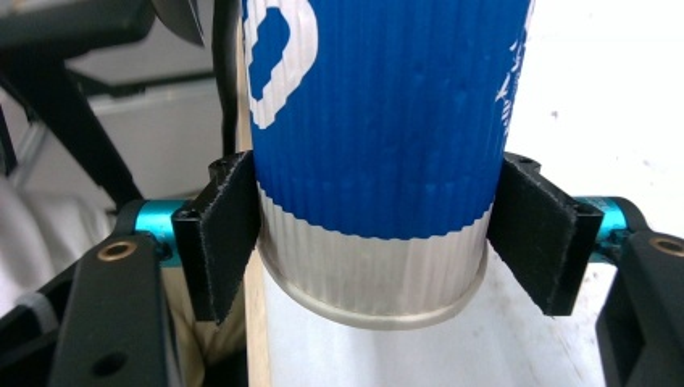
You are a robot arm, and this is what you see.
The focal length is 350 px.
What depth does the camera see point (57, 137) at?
About 0.442m.
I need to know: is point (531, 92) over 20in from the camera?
No.
